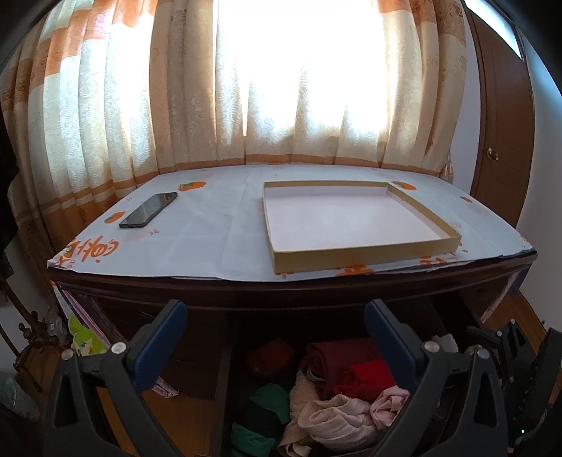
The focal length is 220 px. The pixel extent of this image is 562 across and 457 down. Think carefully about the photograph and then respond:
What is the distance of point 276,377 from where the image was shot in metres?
0.261

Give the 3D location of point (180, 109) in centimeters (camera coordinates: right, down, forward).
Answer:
(-32.5, -45.1, 59.0)

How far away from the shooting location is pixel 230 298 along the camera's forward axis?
0.742 feet

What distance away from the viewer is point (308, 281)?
0.229m

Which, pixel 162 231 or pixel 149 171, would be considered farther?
pixel 149 171

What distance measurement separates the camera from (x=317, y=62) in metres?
0.501

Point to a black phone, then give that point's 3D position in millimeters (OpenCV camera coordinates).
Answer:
(149, 210), at (-254, -62, 383)

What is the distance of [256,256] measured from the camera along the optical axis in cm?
25.5

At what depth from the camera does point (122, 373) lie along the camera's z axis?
0.048 metres

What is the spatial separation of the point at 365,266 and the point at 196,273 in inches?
7.62

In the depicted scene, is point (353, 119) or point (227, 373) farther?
point (353, 119)

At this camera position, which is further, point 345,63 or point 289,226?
point 345,63

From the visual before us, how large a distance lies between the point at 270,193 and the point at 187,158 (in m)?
0.459

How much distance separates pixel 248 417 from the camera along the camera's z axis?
192mm

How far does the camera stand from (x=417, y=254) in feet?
0.790

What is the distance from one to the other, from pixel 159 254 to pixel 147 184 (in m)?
0.455

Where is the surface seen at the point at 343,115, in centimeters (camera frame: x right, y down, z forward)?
(22.9, -41.8, 60.8)

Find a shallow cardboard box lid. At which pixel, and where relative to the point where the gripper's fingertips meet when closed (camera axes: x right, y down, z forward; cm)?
[355, 221], offset (13.2, -6.5, 20.4)

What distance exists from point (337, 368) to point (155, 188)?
1.950 feet

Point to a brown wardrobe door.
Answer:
(506, 134)
